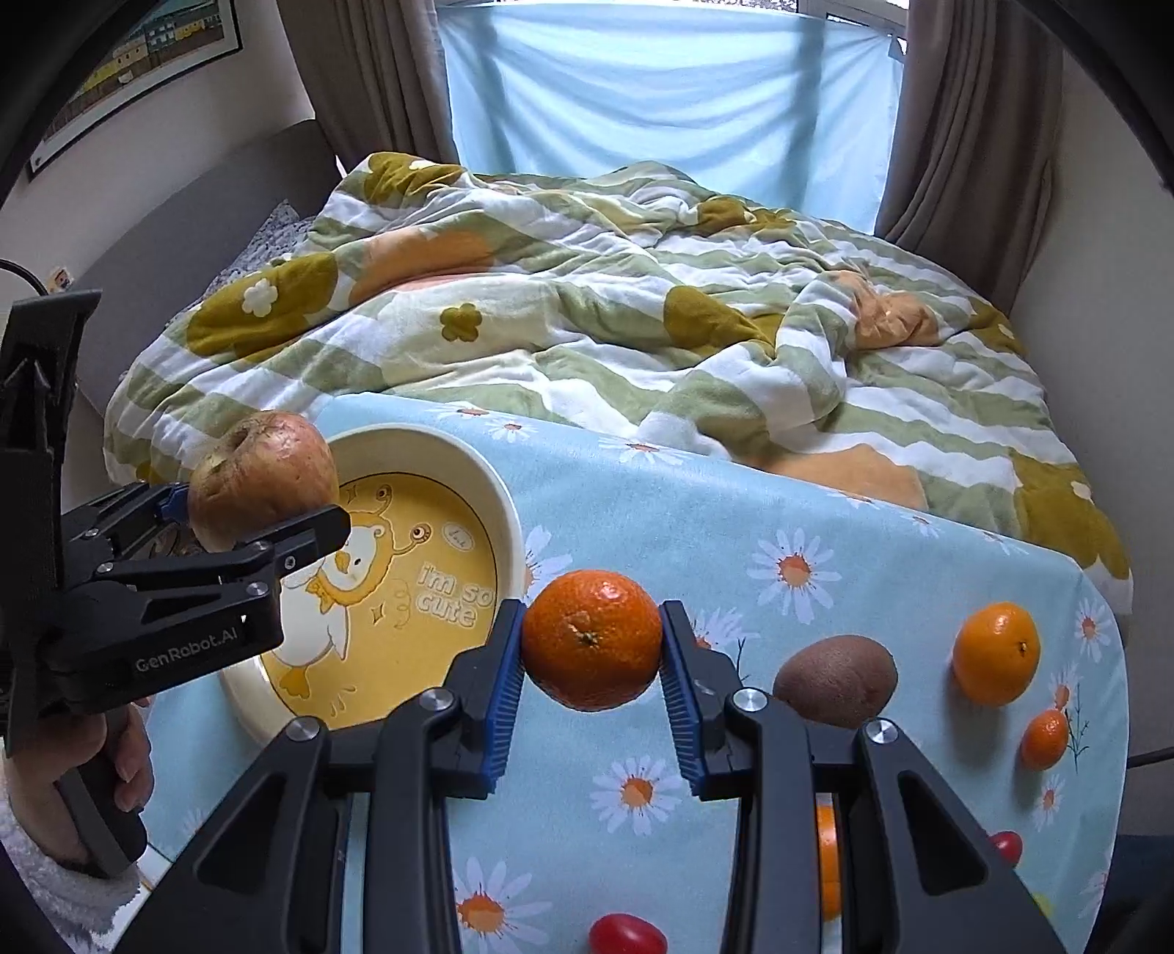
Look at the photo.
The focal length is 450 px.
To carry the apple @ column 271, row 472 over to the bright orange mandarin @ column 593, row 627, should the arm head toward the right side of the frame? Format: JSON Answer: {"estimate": "yes"}
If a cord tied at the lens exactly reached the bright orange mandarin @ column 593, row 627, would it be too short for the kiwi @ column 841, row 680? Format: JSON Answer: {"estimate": "yes"}
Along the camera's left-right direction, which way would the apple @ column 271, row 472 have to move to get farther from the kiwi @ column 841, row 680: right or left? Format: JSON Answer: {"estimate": "left"}
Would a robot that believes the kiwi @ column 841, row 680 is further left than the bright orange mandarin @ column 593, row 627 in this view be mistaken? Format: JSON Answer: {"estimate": "yes"}
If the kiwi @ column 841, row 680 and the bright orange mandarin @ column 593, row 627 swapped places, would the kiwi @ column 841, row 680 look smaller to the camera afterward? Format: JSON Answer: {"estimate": "no"}
